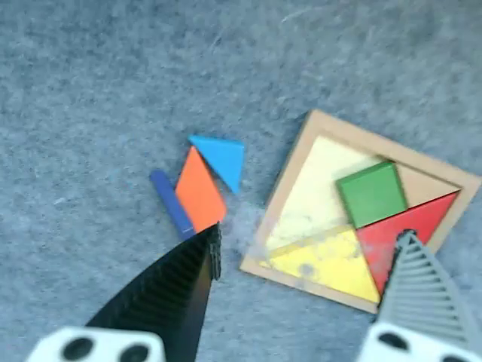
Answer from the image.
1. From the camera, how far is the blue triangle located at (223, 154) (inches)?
~8.3 in
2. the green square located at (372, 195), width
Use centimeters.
~3.7 cm
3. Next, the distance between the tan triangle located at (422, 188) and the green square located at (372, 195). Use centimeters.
~3.3 cm
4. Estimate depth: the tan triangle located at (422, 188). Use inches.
~8.6 in
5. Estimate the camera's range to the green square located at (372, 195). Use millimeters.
~218 mm
